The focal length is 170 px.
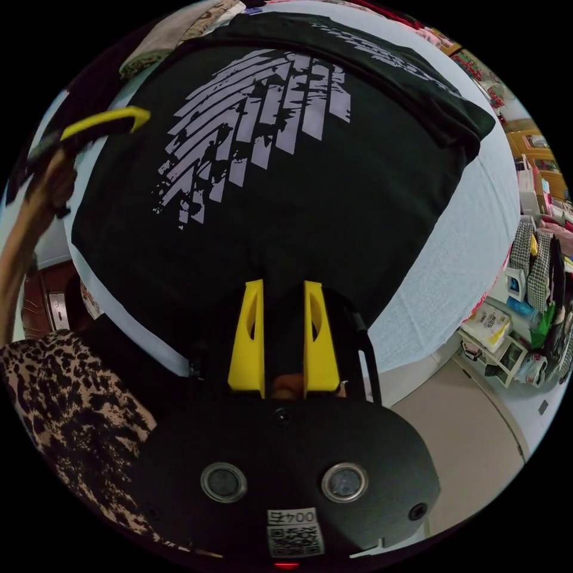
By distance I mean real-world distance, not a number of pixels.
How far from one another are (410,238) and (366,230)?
6.4 centimetres

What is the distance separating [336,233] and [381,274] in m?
0.08

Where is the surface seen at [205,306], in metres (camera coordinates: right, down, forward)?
(-0.113, 0.021, 0.216)

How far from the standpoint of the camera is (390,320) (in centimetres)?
21.2

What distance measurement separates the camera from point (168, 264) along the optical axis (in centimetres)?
20.2

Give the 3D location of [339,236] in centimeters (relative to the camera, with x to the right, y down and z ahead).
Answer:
(6.1, -6.3, 17.8)

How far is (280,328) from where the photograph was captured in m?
0.22

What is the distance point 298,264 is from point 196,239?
0.13 m

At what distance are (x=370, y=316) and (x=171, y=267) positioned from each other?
0.28m

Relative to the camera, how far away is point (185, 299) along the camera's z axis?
21.6cm

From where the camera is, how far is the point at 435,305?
0.662 feet

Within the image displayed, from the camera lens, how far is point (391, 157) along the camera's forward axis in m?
0.14

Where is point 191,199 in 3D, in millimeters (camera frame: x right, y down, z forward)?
(-120, -118, 173)

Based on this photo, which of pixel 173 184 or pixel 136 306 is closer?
pixel 173 184

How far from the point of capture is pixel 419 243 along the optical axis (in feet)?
0.56

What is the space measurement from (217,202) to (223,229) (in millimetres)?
35

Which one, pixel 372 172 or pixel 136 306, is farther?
pixel 136 306

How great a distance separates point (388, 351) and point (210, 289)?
0.937ft

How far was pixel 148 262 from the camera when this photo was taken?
0.666ft

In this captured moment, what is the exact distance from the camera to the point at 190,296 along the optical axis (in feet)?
0.70
